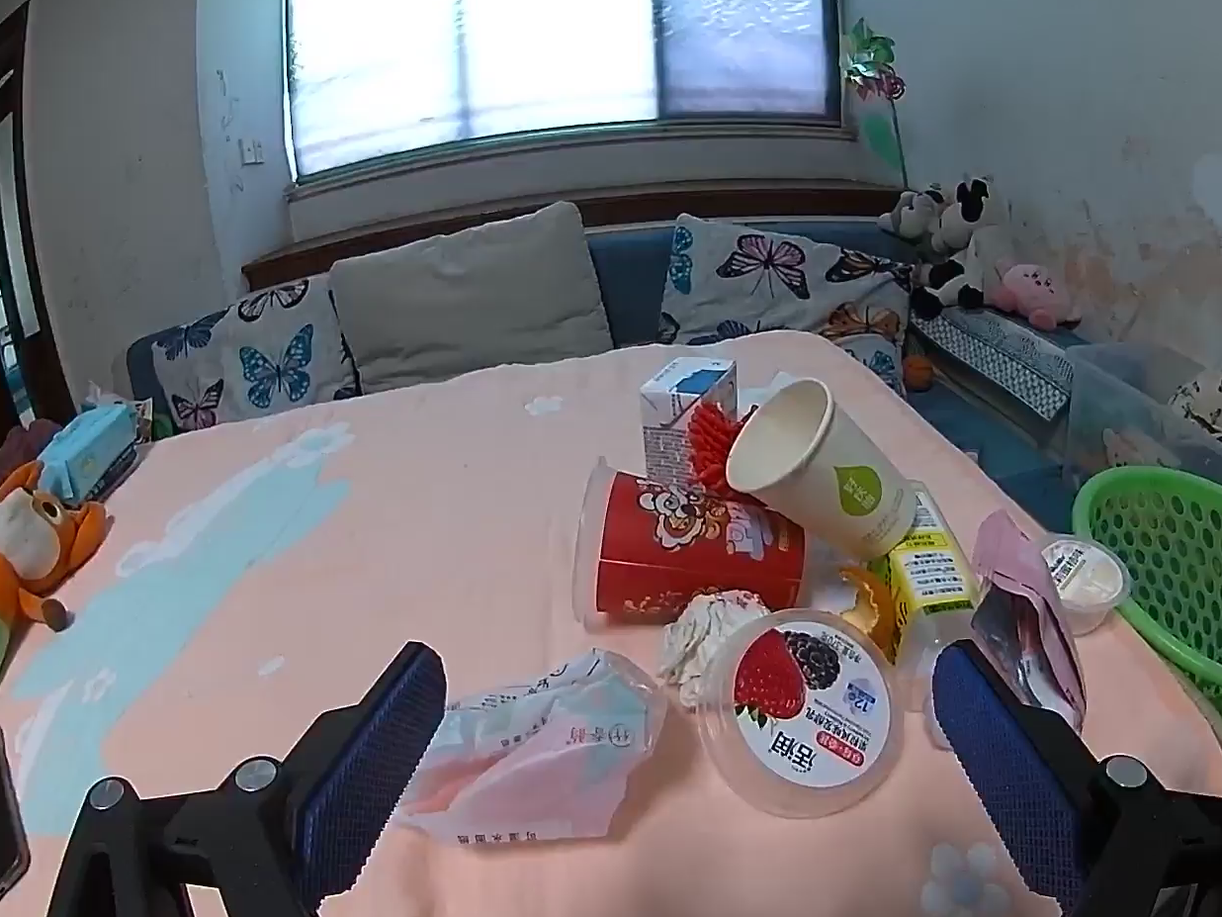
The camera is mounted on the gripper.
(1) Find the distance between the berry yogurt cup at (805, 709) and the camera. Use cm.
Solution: 23.5
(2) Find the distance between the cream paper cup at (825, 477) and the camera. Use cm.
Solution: 27.0
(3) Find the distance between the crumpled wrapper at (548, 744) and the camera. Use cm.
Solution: 20.7
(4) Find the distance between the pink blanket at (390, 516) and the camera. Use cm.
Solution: 44.4
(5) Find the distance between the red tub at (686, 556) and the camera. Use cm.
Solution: 30.0
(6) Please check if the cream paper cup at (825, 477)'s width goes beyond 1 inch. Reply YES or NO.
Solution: YES
